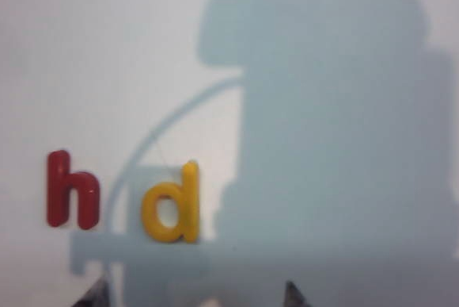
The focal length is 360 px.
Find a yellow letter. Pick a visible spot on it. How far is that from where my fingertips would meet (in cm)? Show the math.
Where the fingertips would meet: pixel (195, 289), depth ≈ 9.6 cm
Yellow letter: pixel (185, 195), depth ≈ 14.6 cm
Forward = object depth - fingertip depth = 14.6 - 9.6 = 5.0 cm
Right of the fingertips ≈ -0.9 cm
Down from the fingertips ≈ -1.8 cm
Total distance = sqrt(forward^2 + right^2 + down^2) = sqrt(5.0^2 + (-0.9)^2 + (-1.8)^2) = 5.4 cm
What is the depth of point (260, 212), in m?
0.147
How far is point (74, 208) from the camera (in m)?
0.157
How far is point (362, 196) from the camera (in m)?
0.142
